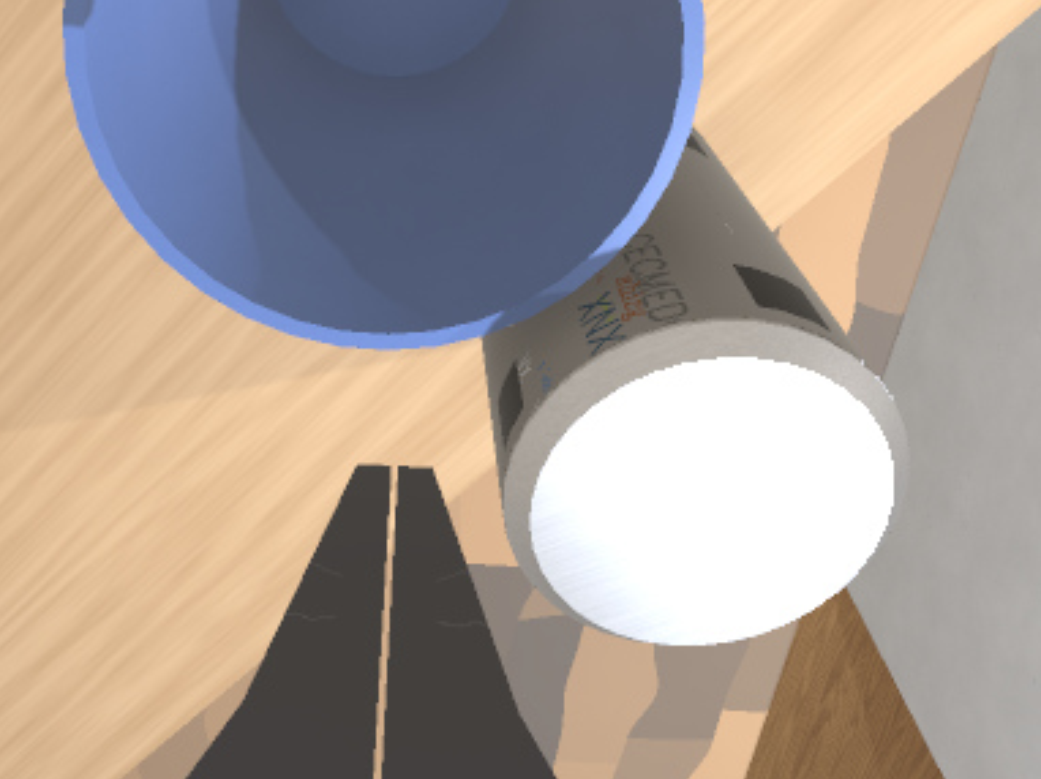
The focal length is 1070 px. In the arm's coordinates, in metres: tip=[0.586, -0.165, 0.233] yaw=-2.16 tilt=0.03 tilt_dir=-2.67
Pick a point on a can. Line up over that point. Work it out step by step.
Can: pixel (693, 431)
Going straight down, the gripper lands at: (401, 63)
Gap right in the picture: about 0.047 m
Gap up in the picture: about -0.022 m
Picture right, in the arm's axes = (cos(yaw), sin(yaw)) = (cos(-2.16), sin(-2.16)) = (-0.556, -0.831)
Picture up, in the arm's axes = (-sin(yaw), cos(yaw)) = (0.831, -0.556)
Move = gap right * picture right + gap up * picture up = 0.047 * (-0.556, -0.831) + (-0.022) * (0.831, -0.556) = (-0.044, -0.027) m
New position = tip + move = (0.586, -0.165) + (-0.044, -0.027) = (0.542, -0.192) m
Distance to move = sqrt((-0.044)^2 + (-0.027)^2) = 0.052 m
Lined up already (within 0.02 m)? 0.052 >= 0.02, so no
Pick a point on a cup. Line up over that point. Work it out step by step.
Cup: pixel (382, 31)
Going straight down, the gripper lands at: (401, 63)
Gap right in the picture: about -0.004 m
Gap up in the picture: about 0.007 m
Picture right, in the arm's axes = (cos(yaw), sin(yaw)) = (cos(-2.16), sin(-2.16)) = (-0.556, -0.831)
Picture up, in the arm's axes = (-sin(yaw), cos(yaw)) = (0.831, -0.556)
Move = gap right * picture right + gap up * picture up = -0.004 * (-0.556, -0.831) + 0.007 * (0.831, -0.556) = (0.008, -0.001) m
New position = tip + move = (0.586, -0.165) + (0.008, -0.001) = (0.594, -0.166) m
Distance to move = sqrt(0.008^2 + (-0.001)^2) = 0.008 m
Lined up already (within 0.02 m)? 0.008 < 0.02, so yes
